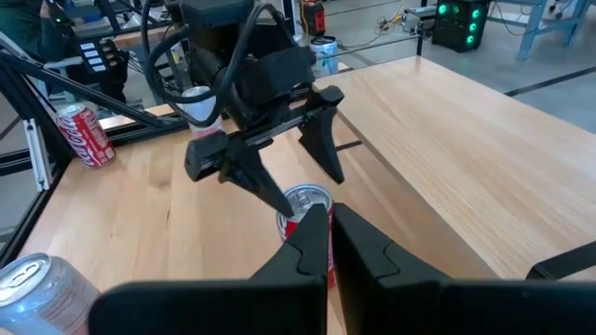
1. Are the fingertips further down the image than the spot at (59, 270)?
No
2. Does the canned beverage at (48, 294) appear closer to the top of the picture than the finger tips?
No
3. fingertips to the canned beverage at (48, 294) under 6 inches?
No
